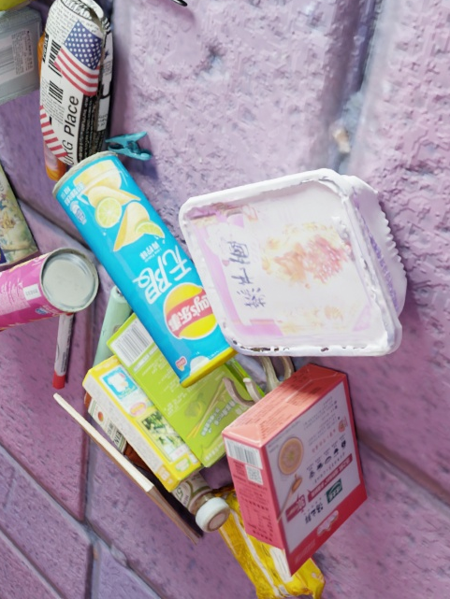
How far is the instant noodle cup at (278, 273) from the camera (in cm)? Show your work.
Edge pixels: (194, 262), (402, 263)
Real size parallel to the image plane ≈ 15.6 cm
Size in pixels = √((402 - 194)² + (263 - 262)²) = 208 px
Focal length ≈ 860 px
Depth = focal length × real size / size in pixels = 860 × 15.6 / 208 = 64.5 cm
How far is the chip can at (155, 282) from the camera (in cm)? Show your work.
Edge pixels: (79, 162), (216, 366)
Real size parallel to the image plane ≈ 21.7 cm
Size in pixels = √((216 - 79)² + (366 - 162)²) = 246 px
Depth = focal length × real size / size in pixels = 860 × 21.7 / 246 = 75.9 cm
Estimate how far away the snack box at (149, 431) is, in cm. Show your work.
Edge pixels: (90, 370), (182, 481)
Real size parallel to the image plane ≈ 14.3 cm
Size in pixels = √((182 - 90)² + (481 - 370)²) = 144 px
Depth = focal length × real size / size in pixels = 860 × 14.3 / 144 = 85.4 cm
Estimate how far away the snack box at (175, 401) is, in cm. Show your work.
Edge pixels: (120, 325), (224, 453)
Real size parallel to the image plane ≈ 15.5 cm
Size in pixels = √((224 - 120)² + (453 - 325)²) = 165 px
Depth = focal length × real size / size in pixels = 860 × 15.5 / 165 = 80.8 cm
